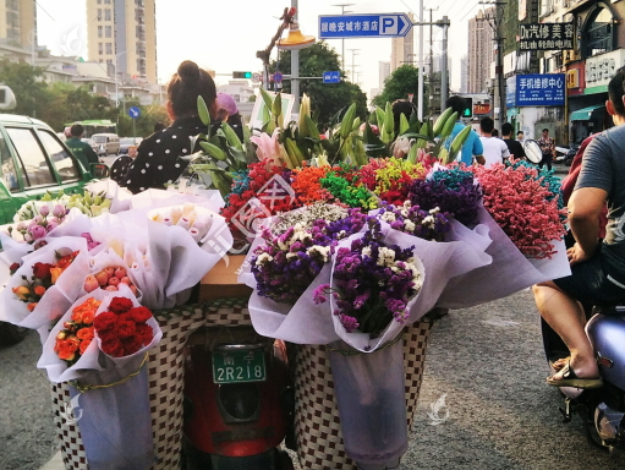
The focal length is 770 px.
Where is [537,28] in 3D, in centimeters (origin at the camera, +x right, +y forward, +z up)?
(1138, 3966, 1048)

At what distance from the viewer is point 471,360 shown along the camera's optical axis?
552 cm

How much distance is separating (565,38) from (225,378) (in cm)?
3980

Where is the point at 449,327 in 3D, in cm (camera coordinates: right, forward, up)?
(115, 658, -78)

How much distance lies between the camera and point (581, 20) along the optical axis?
40.0m

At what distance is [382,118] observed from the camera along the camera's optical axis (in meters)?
3.04

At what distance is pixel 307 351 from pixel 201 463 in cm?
63

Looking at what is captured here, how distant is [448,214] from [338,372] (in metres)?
0.56

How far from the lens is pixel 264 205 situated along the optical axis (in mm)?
2552

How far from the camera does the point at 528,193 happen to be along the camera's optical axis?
2389 millimetres

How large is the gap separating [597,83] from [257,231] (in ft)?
125

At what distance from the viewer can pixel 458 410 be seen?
4.45 meters

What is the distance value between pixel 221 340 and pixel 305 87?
3813 cm

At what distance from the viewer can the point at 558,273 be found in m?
2.38

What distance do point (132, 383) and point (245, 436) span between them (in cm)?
45

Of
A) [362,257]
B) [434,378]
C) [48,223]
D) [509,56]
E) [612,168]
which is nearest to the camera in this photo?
[362,257]

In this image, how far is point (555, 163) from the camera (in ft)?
99.7

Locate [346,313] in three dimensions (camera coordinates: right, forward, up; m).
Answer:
(0.09, 2.05, -0.21)

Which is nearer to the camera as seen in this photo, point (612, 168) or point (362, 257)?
point (362, 257)

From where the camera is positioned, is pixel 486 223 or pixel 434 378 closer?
pixel 486 223

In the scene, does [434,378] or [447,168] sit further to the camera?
[434,378]

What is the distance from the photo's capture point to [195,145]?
387 centimetres

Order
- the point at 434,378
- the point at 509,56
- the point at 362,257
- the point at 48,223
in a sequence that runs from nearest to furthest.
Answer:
the point at 362,257
the point at 48,223
the point at 434,378
the point at 509,56
